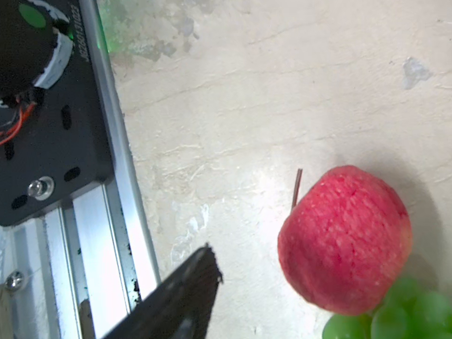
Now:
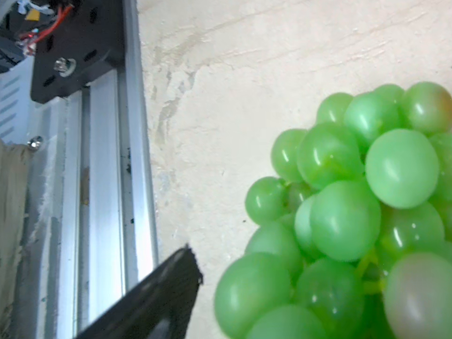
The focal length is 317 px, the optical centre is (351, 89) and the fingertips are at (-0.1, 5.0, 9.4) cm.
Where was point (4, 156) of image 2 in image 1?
out of view
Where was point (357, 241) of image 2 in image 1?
out of view
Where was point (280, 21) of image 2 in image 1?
[302, 158]
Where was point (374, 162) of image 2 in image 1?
out of view
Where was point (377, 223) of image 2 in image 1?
out of view
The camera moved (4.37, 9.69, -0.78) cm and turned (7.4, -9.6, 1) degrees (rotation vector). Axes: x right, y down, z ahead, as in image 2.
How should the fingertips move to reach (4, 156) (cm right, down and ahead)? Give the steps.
Match in image 1: out of view, so can't triangulate
Depth ≈ 18.8 cm
Right of the camera ≈ -20.7 cm
Down from the camera ≈ 3.7 cm
Offset = (right, down, depth) - fingertips = (-20.7, 3.7, 18.8) - (-0.1, 5.0, 9.4) = (-20.6, -1.3, 9.4) cm
Between the fingers? no
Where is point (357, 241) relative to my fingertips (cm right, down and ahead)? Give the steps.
Match in image 1: out of view, so can't triangulate
Depth ≈ 7.3 cm
Right of the camera ≈ 0.1 cm
Down from the camera ≈ 3.3 cm
Offset = (right, down, depth) - fingertips = (0.1, 3.3, 7.3) - (-0.1, 5.0, 9.4) = (0.2, -1.7, -2.1) cm
Between the fingers? no
